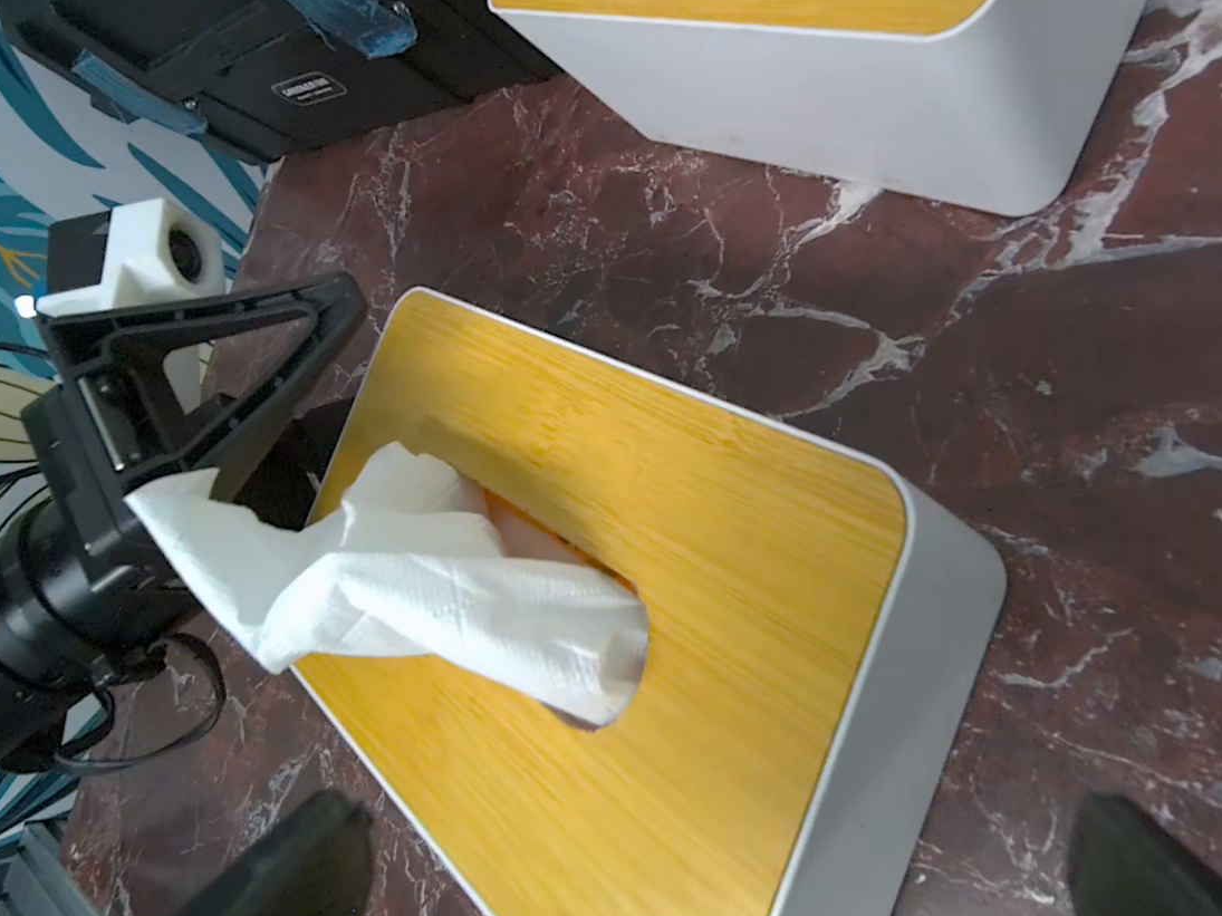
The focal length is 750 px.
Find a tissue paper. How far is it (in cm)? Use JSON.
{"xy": [403, 577], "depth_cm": 16.4}
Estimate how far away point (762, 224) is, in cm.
31.1
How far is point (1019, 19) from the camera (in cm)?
17.7
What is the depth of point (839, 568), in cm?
15.5
